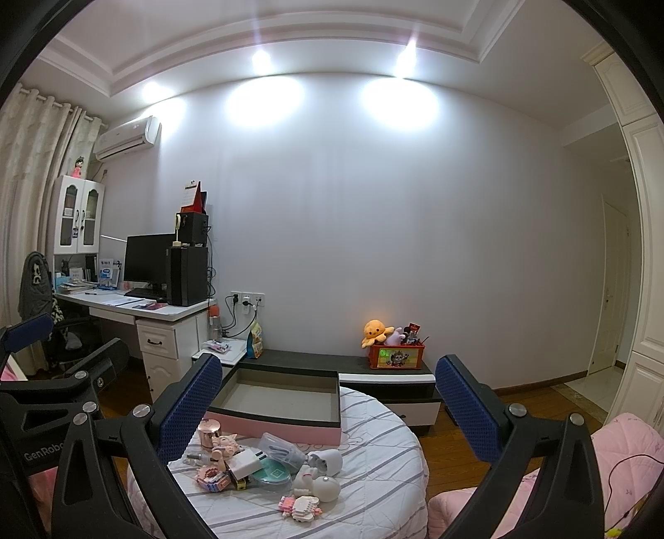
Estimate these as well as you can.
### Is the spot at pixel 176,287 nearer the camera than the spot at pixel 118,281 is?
Yes

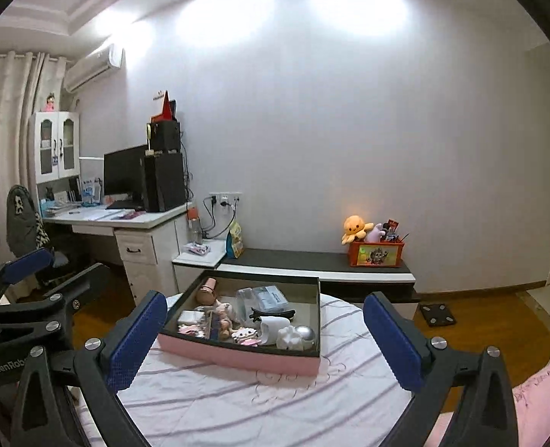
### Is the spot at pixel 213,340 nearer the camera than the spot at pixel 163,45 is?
Yes

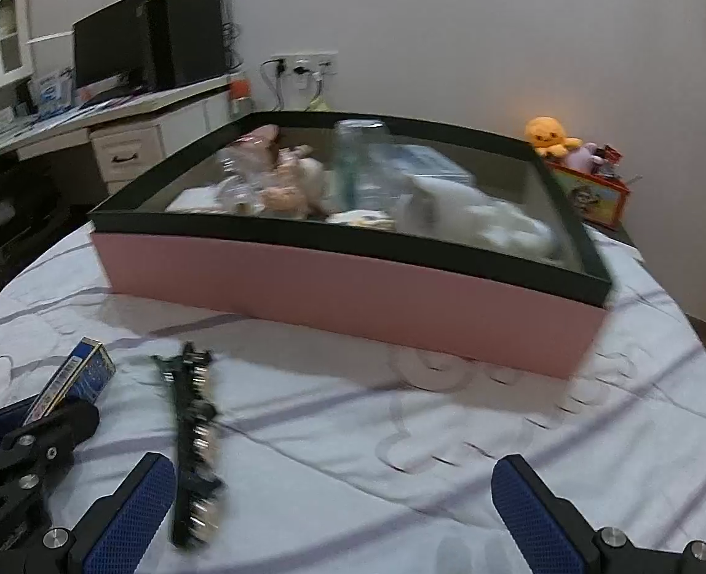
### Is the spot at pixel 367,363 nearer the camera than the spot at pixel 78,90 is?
Yes

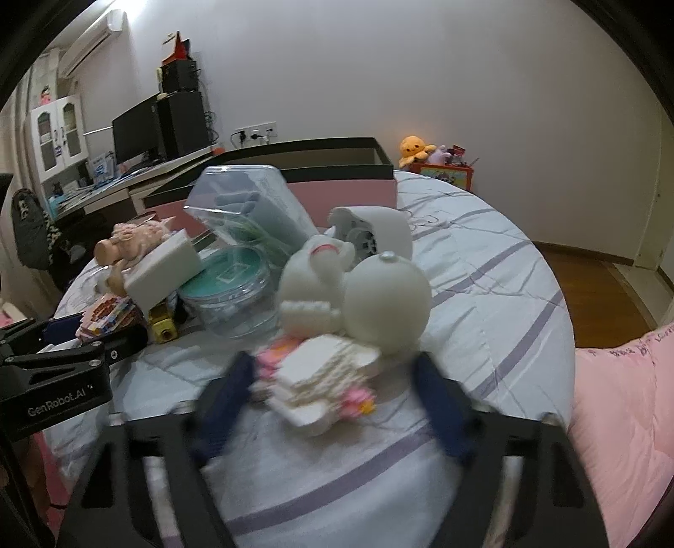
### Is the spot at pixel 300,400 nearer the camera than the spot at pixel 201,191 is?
Yes

